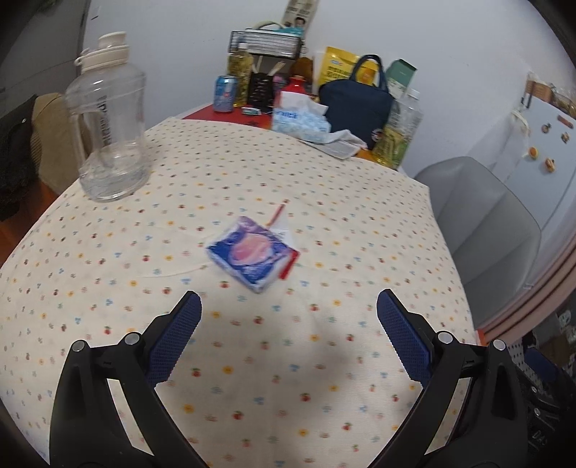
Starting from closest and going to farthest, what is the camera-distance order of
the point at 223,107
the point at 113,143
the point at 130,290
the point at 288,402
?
1. the point at 288,402
2. the point at 130,290
3. the point at 113,143
4. the point at 223,107

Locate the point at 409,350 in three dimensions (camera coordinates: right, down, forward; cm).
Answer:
(4.9, 4.9, 7.0)

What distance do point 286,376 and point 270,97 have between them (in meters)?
0.823

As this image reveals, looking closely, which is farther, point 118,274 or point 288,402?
point 118,274

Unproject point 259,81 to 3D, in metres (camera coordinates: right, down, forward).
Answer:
(-0.099, -0.519, 0.645)

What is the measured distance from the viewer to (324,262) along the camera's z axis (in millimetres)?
247

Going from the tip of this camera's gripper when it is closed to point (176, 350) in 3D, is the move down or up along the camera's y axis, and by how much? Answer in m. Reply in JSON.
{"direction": "down", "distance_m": 0.017}

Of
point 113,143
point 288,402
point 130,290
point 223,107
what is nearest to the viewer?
point 288,402

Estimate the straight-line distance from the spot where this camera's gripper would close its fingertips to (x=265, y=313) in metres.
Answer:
0.072

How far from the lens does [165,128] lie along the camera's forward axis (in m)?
0.422

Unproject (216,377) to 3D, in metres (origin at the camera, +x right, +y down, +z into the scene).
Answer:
(-0.055, 0.113, 0.136)

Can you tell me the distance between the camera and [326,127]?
0.478m

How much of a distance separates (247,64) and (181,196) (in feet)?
1.839

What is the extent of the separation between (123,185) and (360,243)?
33.4 cm

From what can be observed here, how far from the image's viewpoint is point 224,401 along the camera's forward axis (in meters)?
0.123

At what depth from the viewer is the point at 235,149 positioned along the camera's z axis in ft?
1.292

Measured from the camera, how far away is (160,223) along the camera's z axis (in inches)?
9.04

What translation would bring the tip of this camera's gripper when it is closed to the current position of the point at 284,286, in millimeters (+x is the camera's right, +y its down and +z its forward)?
(-3, 20, 82)

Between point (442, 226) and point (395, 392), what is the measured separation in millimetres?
576

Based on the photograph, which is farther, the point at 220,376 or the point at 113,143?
the point at 113,143

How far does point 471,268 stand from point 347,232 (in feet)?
1.566

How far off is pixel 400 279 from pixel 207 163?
1.117ft

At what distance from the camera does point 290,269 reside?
0.229 meters

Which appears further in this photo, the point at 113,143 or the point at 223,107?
the point at 223,107

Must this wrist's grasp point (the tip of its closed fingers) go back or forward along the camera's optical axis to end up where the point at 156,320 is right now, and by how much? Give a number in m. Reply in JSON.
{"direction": "back", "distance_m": 0.054}

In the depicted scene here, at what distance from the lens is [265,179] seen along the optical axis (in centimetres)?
33.7

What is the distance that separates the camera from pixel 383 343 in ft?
0.610
